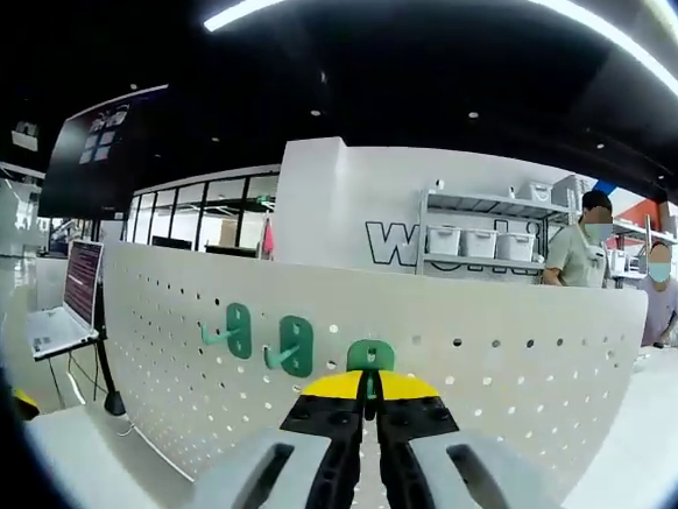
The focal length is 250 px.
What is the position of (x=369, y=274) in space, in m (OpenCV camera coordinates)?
(0.018, 0.012, 0.146)

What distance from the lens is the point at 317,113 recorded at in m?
2.336

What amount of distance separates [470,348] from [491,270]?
235.1 centimetres

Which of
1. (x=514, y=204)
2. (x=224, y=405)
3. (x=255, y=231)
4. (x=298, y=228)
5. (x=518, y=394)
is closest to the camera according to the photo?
(x=518, y=394)

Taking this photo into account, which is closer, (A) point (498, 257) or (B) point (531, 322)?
(B) point (531, 322)

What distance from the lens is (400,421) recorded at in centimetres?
6.7

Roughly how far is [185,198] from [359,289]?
212.32 inches

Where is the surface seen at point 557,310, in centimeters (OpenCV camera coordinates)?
(13.9, 3.7, 10.9)

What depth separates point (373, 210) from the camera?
262.9 centimetres

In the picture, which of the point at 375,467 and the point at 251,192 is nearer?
the point at 375,467

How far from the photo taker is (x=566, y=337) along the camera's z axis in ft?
0.343

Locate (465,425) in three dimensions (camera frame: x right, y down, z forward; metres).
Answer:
(0.082, 0.118, 0.121)

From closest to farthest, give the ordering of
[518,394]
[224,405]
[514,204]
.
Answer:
[518,394] < [224,405] < [514,204]

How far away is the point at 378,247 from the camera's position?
8.447 feet

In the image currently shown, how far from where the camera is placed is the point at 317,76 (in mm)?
1892

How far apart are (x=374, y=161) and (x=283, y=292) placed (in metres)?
2.794

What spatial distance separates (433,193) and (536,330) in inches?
81.25

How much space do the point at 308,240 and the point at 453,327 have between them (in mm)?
2526

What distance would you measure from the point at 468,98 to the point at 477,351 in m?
2.478

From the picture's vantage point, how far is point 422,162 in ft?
8.246

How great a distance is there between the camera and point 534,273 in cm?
187.6

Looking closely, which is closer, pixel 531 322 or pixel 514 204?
pixel 531 322

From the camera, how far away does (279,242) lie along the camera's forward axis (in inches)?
106.98
